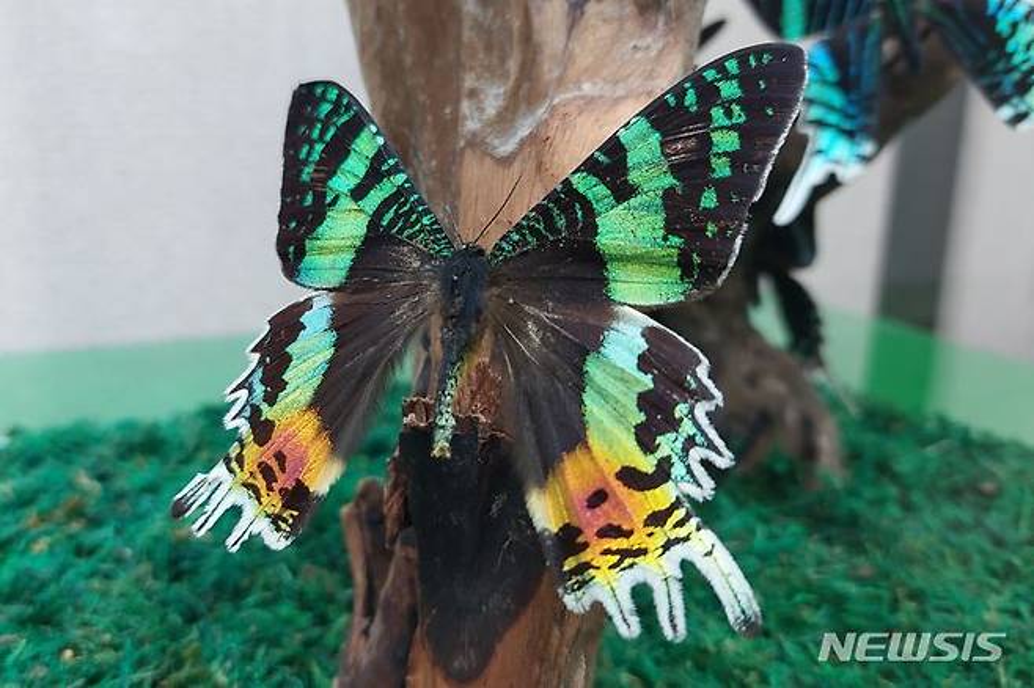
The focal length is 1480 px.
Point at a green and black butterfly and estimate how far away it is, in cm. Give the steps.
Position in the image: (527, 327)
Edge pixels: (178, 497), (734, 256)
Size in pixels = √((734 − 178)² + (497 − 256)²) = 606 px
Actual size ≈ 8.6 cm
Distance = focal length × actual size ÷ size in pixels = 1480 × 8.6 ÷ 606 = 21.0 cm
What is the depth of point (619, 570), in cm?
20.2
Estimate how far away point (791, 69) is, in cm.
19.9
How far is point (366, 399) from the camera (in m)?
0.22
